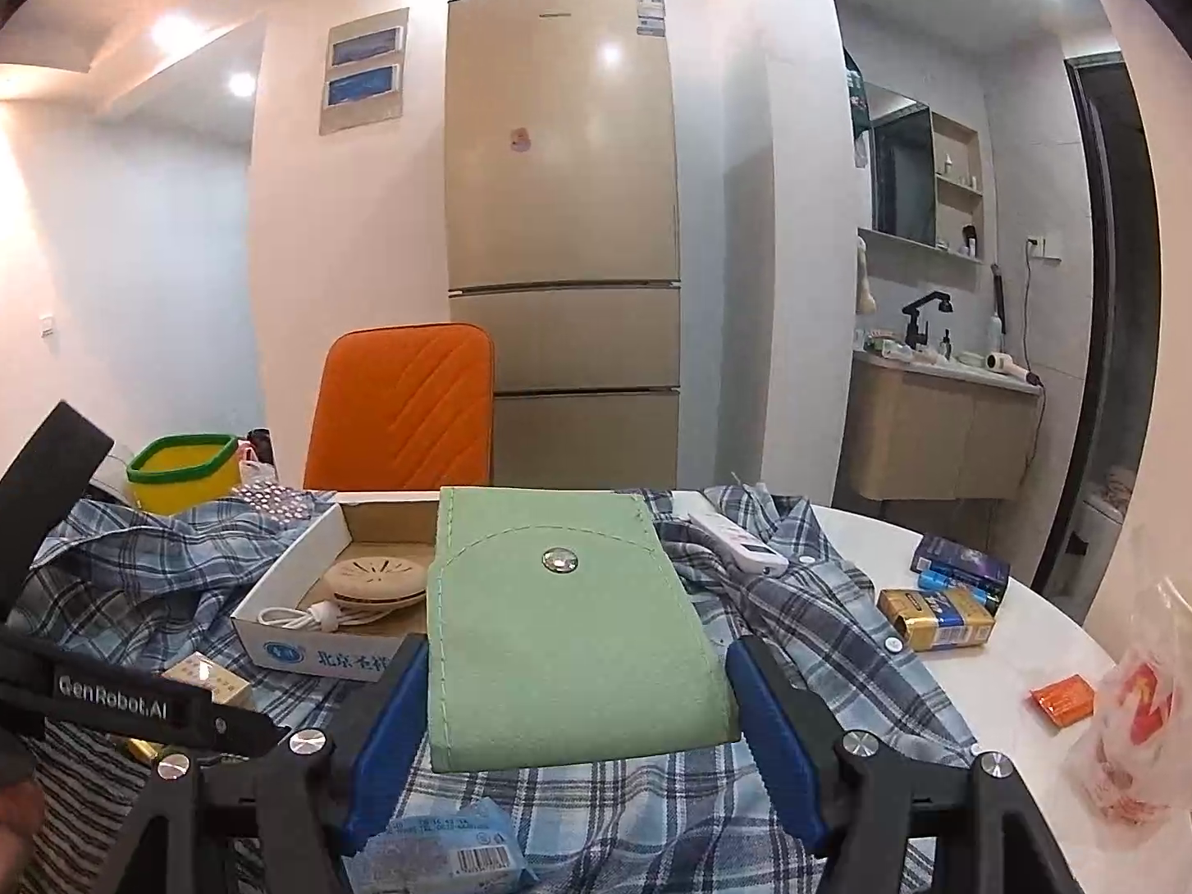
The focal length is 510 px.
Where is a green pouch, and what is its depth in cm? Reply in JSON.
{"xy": [568, 627], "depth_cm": 12.3}
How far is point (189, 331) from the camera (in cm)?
222.9
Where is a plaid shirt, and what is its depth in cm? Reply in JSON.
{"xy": [796, 621], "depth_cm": 28.9}
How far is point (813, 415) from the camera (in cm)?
122.5
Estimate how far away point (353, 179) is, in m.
1.315
